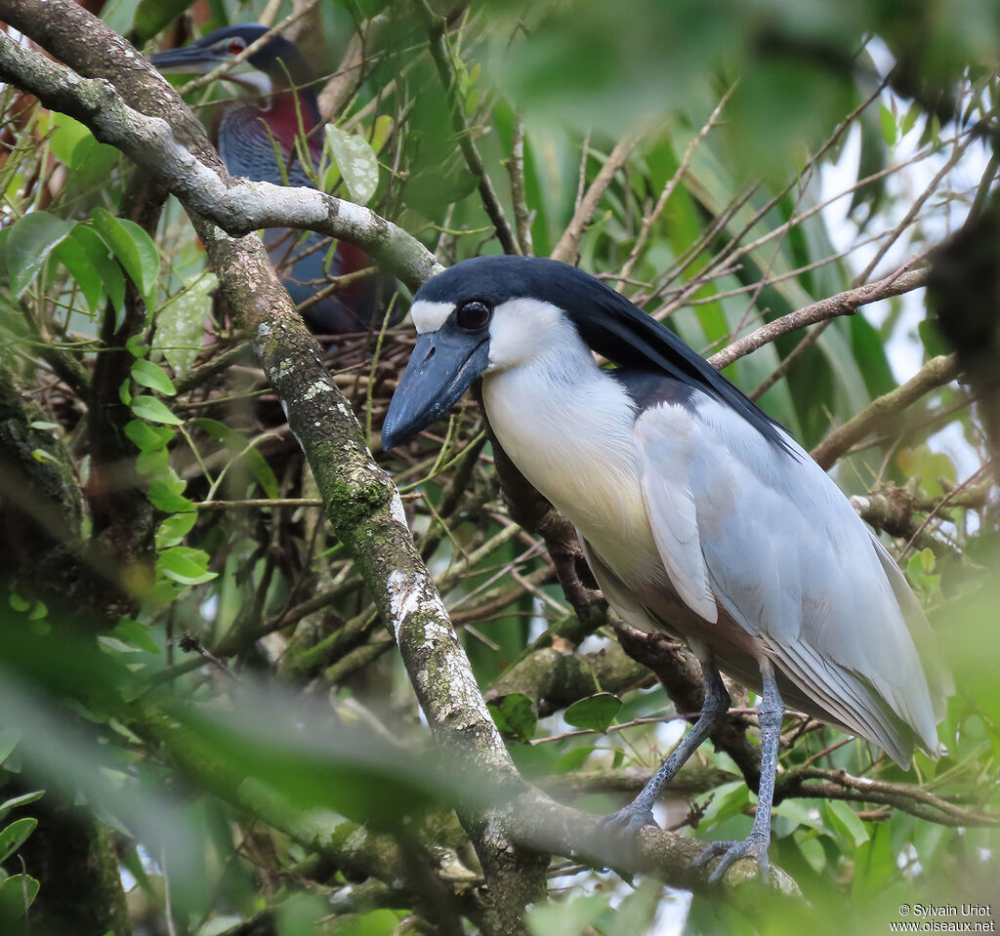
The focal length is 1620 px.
Operator: What's the distance from my viewpoint to the boat-billed heron @ (x=682, y=511), in cm?
Robot: 86.8 centimetres.
